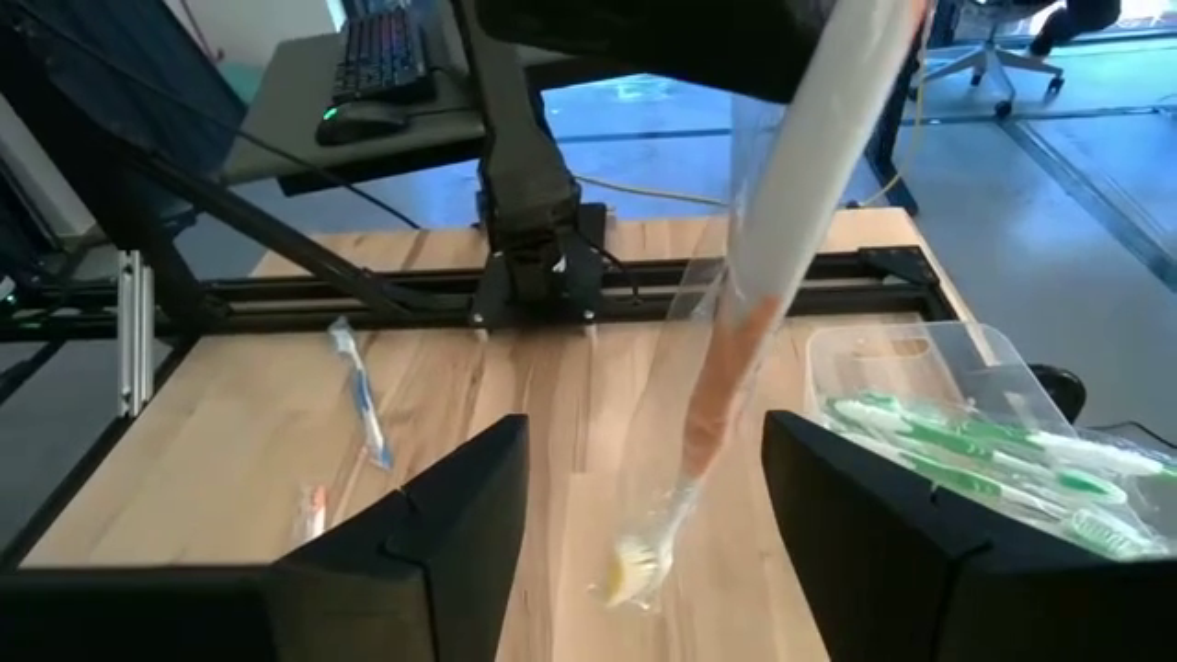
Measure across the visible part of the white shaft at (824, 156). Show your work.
Physical size: about 1.1 cm
Opposite edges: (778, 134), (851, 169)
Size in the image = sqrt((851 - 778)^2 + (169 - 134)^2) = 81 px
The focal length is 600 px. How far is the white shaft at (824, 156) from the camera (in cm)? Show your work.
Depth = focal length * physical size / size in the image = 600 * 1.1 / 81 = 8.1 cm
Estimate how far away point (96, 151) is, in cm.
48.4
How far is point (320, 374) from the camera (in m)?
0.57
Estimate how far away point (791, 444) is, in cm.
9.1
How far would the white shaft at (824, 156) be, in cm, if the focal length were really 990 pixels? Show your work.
Depth = focal length * physical size / size in the image = 990 * 1.1 / 81 = 13.4 cm
